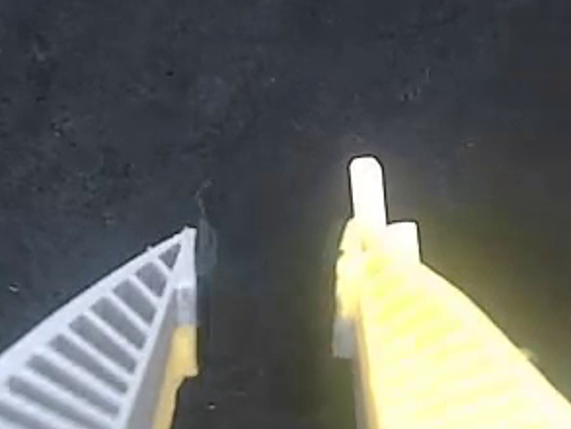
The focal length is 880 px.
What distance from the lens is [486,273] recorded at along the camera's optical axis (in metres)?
0.17

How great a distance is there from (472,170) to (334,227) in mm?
28

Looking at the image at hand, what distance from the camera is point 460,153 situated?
163 mm

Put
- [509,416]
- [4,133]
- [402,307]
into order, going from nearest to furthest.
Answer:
[509,416], [402,307], [4,133]

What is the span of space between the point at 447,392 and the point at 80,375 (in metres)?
0.04

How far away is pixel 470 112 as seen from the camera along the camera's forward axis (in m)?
0.16

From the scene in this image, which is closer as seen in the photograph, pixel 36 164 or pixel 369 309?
pixel 369 309

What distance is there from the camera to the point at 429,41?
16.0 centimetres

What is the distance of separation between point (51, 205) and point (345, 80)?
5.6cm

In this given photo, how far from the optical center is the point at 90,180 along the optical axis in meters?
0.16

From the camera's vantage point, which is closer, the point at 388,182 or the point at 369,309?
the point at 369,309

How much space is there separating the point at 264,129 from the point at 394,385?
6.7cm

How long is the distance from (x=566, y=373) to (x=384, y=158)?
5.4cm

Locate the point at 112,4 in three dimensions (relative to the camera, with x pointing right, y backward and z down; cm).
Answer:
(-3.0, -15.3, -3.7)

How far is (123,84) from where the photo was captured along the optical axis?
0.15 m

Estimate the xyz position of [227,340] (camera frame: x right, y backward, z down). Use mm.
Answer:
(-10, -162, 22)

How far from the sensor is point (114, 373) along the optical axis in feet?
0.34

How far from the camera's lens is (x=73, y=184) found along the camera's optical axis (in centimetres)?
15.6

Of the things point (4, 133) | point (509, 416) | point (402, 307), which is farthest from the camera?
point (4, 133)

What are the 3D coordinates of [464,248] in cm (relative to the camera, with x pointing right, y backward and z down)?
(3.3, -16.6, 0.6)

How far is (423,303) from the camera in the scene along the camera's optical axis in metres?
0.12

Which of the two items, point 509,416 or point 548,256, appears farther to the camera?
point 548,256
